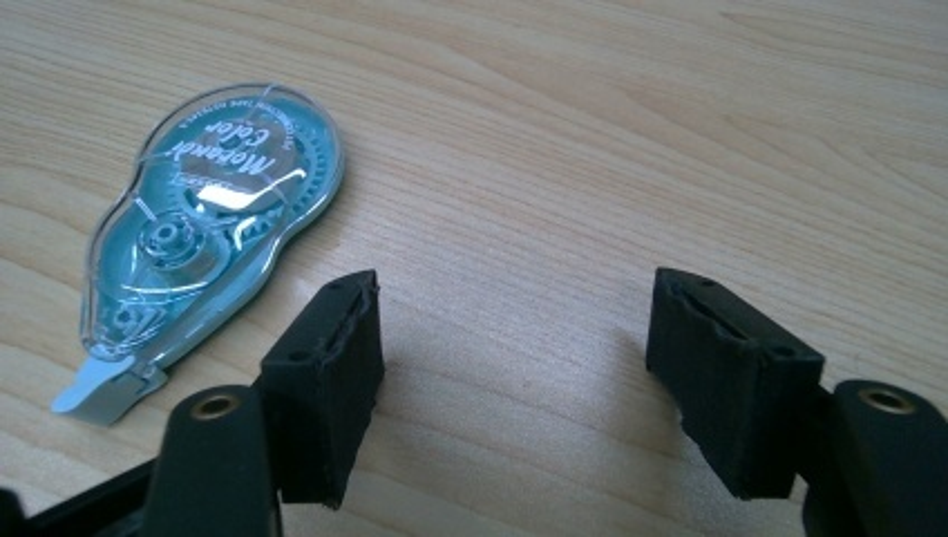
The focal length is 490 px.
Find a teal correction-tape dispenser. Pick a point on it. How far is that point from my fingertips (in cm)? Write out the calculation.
Where the fingertips would meet: pixel (511, 296), depth ≈ 11.2 cm
Teal correction-tape dispenser: pixel (238, 166), depth ≈ 12.4 cm
Ahead = object depth − fingertip depth = 12.4 − 11.2 = 1.2 cm
Right of the fingertips ≈ -6.9 cm
Down from the fingertips ≈ -3.2 cm
Total distance = √(ahead² + right² + down²) = √(1.2² + (-6.9)² + (-3.2)²) = 7.7 cm
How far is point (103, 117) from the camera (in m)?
0.152
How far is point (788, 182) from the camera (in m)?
0.140
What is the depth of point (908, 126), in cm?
15.2
